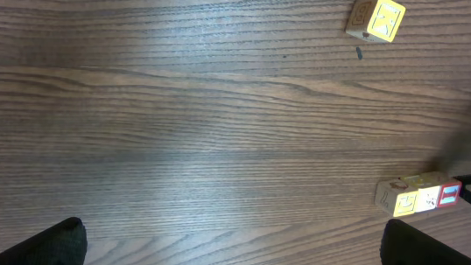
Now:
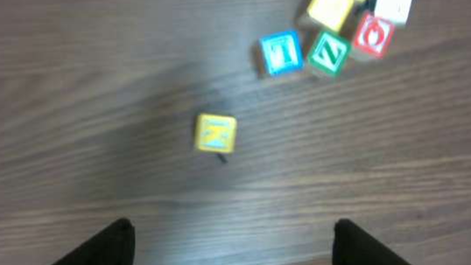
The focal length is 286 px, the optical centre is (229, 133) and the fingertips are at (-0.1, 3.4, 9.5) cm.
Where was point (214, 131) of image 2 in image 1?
[386, 16]
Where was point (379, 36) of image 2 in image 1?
out of view
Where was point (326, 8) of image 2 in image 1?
out of view
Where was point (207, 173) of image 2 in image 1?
[343, 65]
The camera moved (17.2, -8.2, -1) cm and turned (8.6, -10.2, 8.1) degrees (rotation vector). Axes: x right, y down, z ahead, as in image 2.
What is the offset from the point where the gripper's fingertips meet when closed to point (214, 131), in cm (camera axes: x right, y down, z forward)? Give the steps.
Match in image 1: (386, 16)
Lens distortion: small
With the camera's turn undone = (386, 16) rotated by (-8.6, 10.2, -8.1) degrees = (431, 28)
Disparity in x = 431 - 214 = 217 px
Pixels from centre = 431 - 229 = 202 px
Depth = (focal length × move right - pixels from centre × move ahead) / disparity = (286 × 17.2 - 202 × (-1)) / 217 = (4919.2 - (-202)) / 217 = 5121.2 / 217 = 23.6 cm
Right of the camera = (x - centre x) × depth / focal length = (214 - 229) × 23.6 / 286 = -1.2 cm
Down from the camera = (y - centre y) × depth / focal length = (131 - 133) × 23.6 / 286 = -0.2 cm
Offset = (right, down, depth) - fingertips = (-1.2, -0.2, 23.6) - (-0.1, 3.4, 9.5) = (-1.1, -3.6, 14.1) cm
Between the fingers? no
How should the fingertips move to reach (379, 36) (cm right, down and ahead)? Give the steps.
Match in image 1: out of view, so can't triangulate
Depth by eye ≈ 23.8 cm
Right of the camera ≈ 12.6 cm
Down from the camera ≈ -8.2 cm
Offset = (right, down, depth) - fingertips = (12.6, -8.2, 23.8) - (-0.1, 3.4, 9.5) = (12.7, -11.6, 14.3) cm
Between the fingers? no
